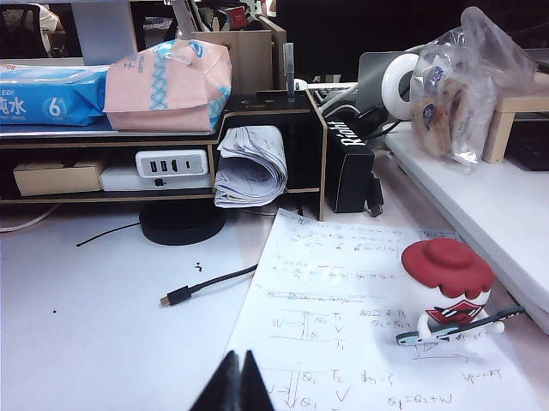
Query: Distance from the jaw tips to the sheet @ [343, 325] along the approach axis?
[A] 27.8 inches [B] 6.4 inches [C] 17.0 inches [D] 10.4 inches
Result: [B]
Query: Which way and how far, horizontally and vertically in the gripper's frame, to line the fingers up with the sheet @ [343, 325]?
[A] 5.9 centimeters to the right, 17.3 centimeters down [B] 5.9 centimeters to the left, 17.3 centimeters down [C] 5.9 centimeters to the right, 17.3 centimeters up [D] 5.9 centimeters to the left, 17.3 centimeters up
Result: [A]
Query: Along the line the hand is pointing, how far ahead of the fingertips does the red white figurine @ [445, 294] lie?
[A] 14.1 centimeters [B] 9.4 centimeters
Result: [A]
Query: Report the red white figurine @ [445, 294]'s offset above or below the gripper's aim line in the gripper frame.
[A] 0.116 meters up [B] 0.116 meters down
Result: [B]
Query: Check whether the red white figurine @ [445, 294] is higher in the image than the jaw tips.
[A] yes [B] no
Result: [A]
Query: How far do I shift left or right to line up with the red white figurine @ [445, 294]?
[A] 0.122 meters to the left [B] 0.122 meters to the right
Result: [B]
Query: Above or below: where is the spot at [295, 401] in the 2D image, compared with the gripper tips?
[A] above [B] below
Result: [B]
